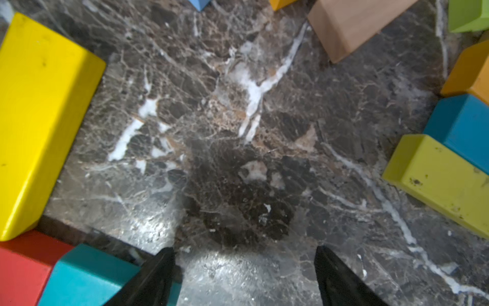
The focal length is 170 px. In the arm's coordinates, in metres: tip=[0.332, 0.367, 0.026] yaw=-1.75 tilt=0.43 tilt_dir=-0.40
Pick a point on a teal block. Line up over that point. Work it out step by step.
Teal block: pixel (89, 275)
Where the gripper would land: (241, 245)
Error right in the image ≈ -0.076 m
Error up in the image ≈ -0.004 m
Image right, in the arm's axes = (cos(yaw), sin(yaw)) = (cos(-1.75), sin(-1.75)) = (-0.178, -0.984)
Image up, in the arm's axes = (-sin(yaw), cos(yaw)) = (0.984, -0.178)
Move = error right × image right + error up × image up = -0.076 × (-0.178, -0.984) + (-0.004) × (0.984, -0.178) = (0.010, 0.075) m
New position = tip + move = (0.332, 0.367) + (0.010, 0.075) = (0.342, 0.442) m
Length of the move = √(0.010² + 0.075²) = 0.076 m
Lined up before moving (within 0.02 m)? 0.076 ≥ 0.02, so no
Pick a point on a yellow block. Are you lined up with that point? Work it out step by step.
Yellow block: pixel (426, 170)
Where the gripper would land: (241, 245)
Error right in the image ≈ 0.104 m
Error up in the image ≈ 0.044 m
Image right, in the arm's axes = (cos(yaw), sin(yaw)) = (cos(-1.75), sin(-1.75)) = (-0.178, -0.984)
Image up, in the arm's axes = (-sin(yaw), cos(yaw)) = (0.984, -0.178)
Move = error right × image right + error up × image up = 0.104 × (-0.178, -0.984) + 0.044 × (0.984, -0.178) = (0.025, -0.110) m
New position = tip + move = (0.332, 0.367) + (0.025, -0.110) = (0.357, 0.257) m
Length of the move = √(0.025² + (-0.110)²) = 0.113 m
Lined up (within 0.02 m)? 0.113 ≥ 0.02, so no
